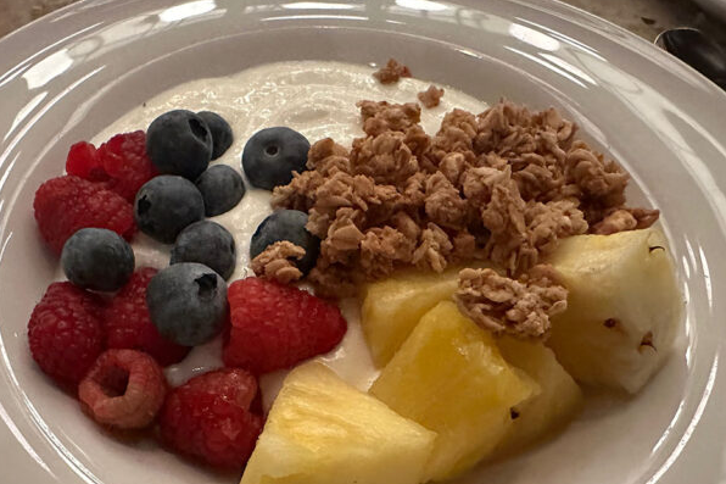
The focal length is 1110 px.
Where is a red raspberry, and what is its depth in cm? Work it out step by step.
Position in the image: (278, 326)
Edge pixels: (229, 326), (346, 326)
Size in the image = 346 - 229 = 117 px
Physical size ~ 2.3 cm
Distance from the camera = focal length * physical size / size in the image = 1110 * 2.3 / 117 = 21.8 cm
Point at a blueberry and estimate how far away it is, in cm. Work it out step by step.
Position in the image: (186, 302)
Edge pixels: (162, 270), (212, 335)
Size in the image = sqrt((212 - 162)**2 + (335 - 270)**2) = 82 px
Physical size ~ 1.6 cm
Distance from the camera = focal length * physical size / size in the image = 1110 * 1.6 / 82 = 21.7 cm
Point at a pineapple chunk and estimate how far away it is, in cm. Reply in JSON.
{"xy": [327, 461], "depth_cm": 19.3}
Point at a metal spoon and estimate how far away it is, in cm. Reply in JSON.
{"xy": [714, 67], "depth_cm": 28.7}
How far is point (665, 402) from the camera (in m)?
0.213
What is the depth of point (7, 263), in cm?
23.0
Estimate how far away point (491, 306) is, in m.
0.209
